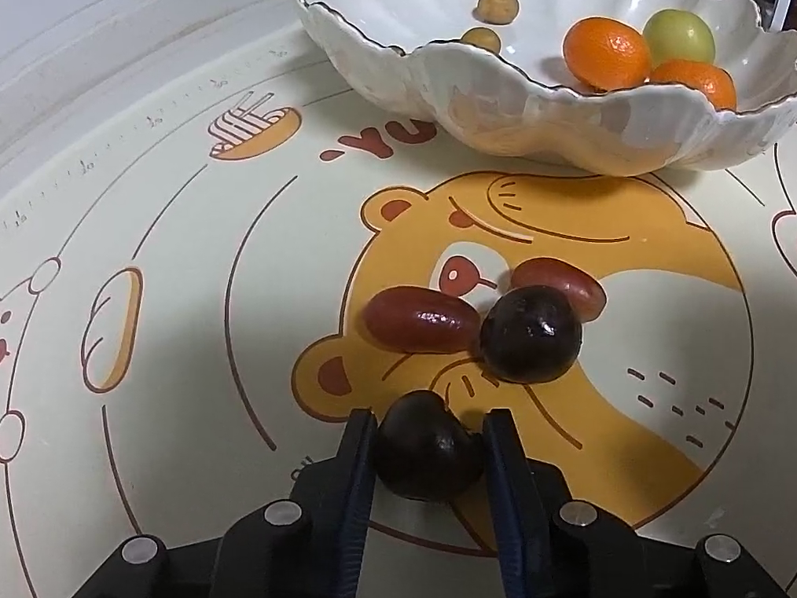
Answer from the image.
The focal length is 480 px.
> In the picture, would the green round fruit at (681,34) be moved right or left to get to the reddish-brown oblong fruit at (405,317)?
Left.
> In the robot's view, is the reddish-brown oblong fruit at (405,317) narrower than 0.3 inches?
No.
> Going by the picture alone, is the reddish-brown oblong fruit at (405,317) up or down from the green round fruit at (681,34)? One word.
Down.
> The green round fruit at (681,34) is the goal; which way does the reddish-brown oblong fruit at (405,317) move relative to the camera: farther or closer?
Farther.
